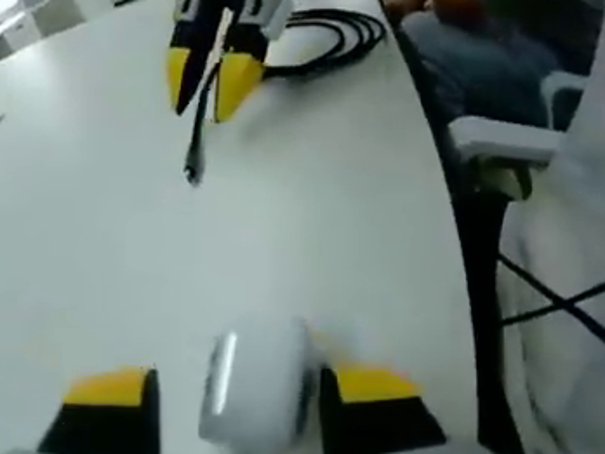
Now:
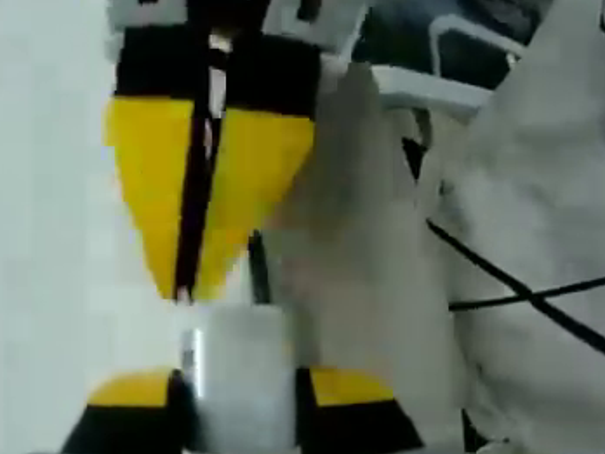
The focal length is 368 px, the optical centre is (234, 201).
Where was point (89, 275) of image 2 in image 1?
[163, 253]
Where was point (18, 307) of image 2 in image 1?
[101, 274]
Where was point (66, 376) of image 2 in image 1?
[125, 327]
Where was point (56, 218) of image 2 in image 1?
[146, 212]
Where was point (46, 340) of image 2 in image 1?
[117, 299]
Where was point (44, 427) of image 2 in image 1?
[94, 367]
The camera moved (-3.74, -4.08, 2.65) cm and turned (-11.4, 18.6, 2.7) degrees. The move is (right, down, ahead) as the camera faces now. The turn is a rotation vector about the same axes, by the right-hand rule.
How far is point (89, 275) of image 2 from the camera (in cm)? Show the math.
Same point in image 1: (163, 253)
Lens distortion: too large to triangulate
Depth by eye: about 15.8 cm
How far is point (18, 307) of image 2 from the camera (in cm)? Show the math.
Same point in image 1: (101, 274)
Lens distortion: too large to triangulate
Depth by eye: about 15.1 cm
